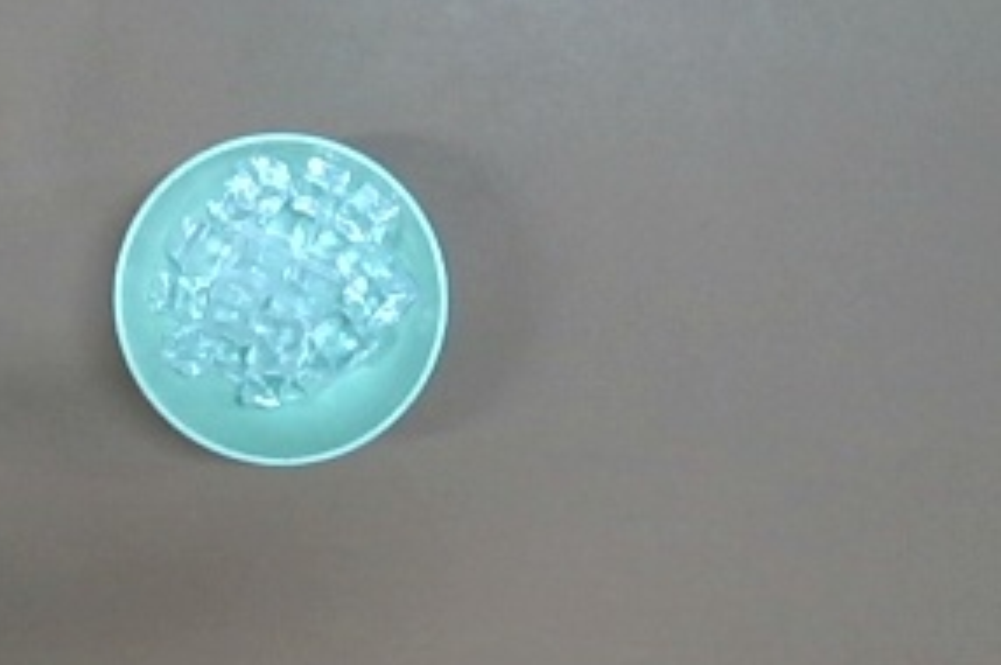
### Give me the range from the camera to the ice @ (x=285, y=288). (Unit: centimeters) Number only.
57.2

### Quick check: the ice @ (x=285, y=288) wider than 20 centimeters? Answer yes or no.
no

